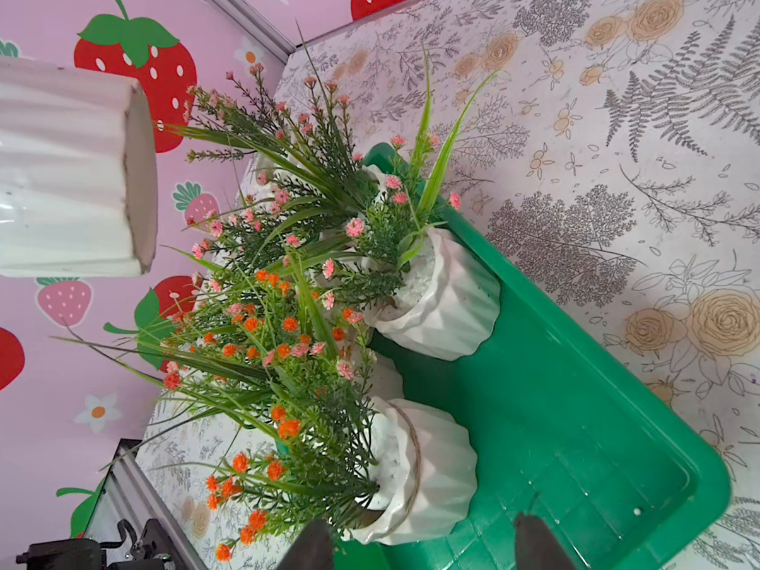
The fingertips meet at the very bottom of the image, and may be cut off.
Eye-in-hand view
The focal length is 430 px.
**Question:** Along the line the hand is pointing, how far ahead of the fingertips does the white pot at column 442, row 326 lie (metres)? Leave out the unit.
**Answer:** 0.203

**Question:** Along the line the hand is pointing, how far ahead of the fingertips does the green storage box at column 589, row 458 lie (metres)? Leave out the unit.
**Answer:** 0.142

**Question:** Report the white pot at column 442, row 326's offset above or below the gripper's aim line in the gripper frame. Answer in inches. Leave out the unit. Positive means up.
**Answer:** -2.4

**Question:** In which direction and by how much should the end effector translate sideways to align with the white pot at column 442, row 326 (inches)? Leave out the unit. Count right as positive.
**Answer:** 0.5

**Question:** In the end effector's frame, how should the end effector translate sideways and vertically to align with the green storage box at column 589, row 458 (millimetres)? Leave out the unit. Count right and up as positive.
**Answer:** [107, -116]

